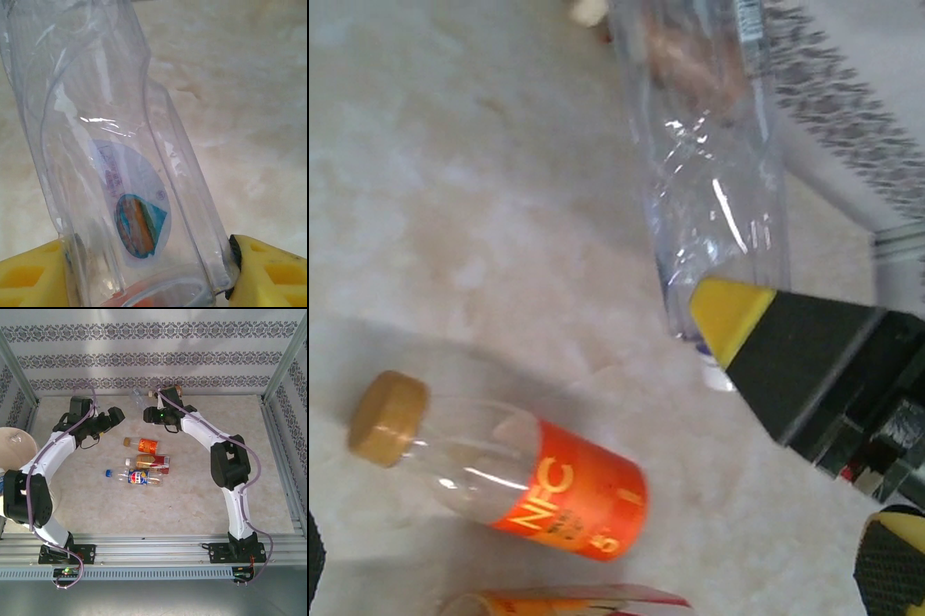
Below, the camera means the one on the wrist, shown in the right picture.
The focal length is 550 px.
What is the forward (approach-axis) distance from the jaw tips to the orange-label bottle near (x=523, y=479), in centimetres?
12.6cm.
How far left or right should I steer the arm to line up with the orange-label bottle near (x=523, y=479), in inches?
Left 1.1in.
